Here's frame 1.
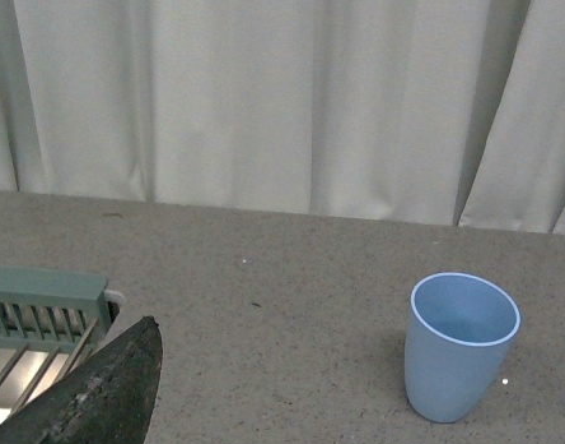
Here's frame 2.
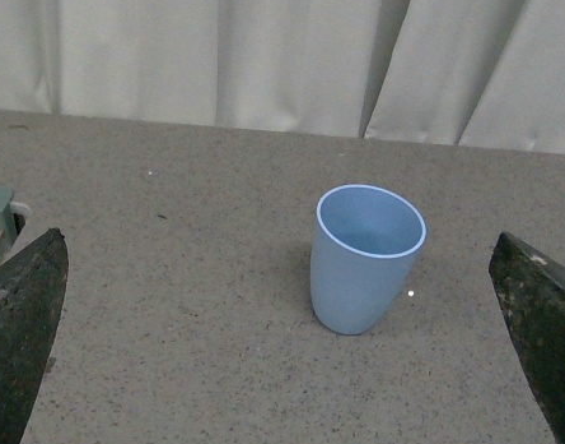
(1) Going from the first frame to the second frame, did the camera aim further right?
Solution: Yes.
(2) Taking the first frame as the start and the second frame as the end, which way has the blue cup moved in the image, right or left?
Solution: Left.
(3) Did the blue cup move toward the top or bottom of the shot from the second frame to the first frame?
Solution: Bottom.
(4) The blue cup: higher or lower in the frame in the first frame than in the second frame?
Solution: Lower.
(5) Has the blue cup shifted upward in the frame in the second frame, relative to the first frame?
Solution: Yes.
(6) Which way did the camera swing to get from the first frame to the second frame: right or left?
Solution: Right.
